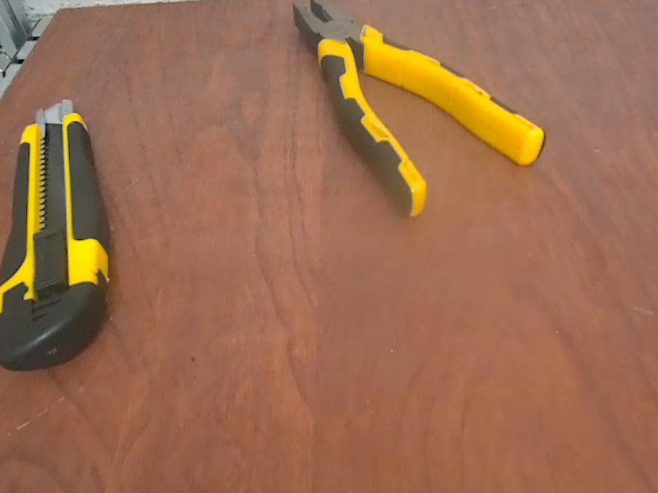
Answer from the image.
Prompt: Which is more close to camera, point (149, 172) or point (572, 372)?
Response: point (572, 372)

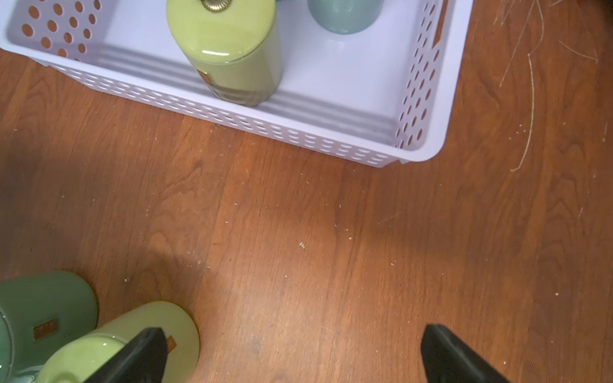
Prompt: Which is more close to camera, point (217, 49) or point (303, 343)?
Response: point (217, 49)

